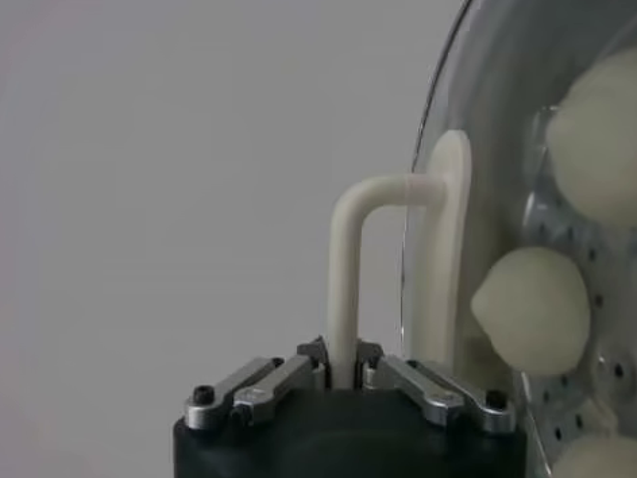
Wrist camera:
The range from the camera to point (208,372) is 53 centimeters.
The range from the camera to point (134,290) is 52 centimeters.
The range from the camera to point (153,270) is 51 centimeters.
The range from the camera to point (56,93) is 48 centimeters.
